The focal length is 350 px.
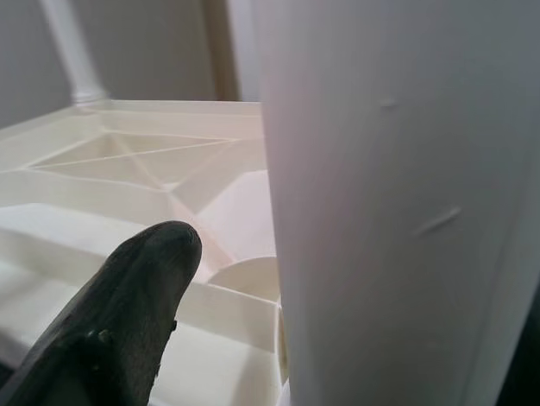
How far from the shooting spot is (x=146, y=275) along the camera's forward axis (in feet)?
0.231

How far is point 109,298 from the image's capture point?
6.2 cm

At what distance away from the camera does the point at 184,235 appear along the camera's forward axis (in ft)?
0.302

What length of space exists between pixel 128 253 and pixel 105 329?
0.020 meters

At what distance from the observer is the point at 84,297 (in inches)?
2.49

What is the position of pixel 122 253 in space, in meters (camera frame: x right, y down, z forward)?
(-0.032, 0.011, 0.075)

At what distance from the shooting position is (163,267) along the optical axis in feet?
0.255

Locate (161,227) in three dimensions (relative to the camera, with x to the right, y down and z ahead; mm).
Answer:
(-29, 6, 92)

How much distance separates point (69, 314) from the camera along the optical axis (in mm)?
61

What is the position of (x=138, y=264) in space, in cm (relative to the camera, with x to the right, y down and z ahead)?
(-2.7, 1.3, 7.1)

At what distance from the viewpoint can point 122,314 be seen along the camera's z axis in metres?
0.061

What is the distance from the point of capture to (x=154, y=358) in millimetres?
70

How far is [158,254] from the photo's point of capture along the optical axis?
7.8cm
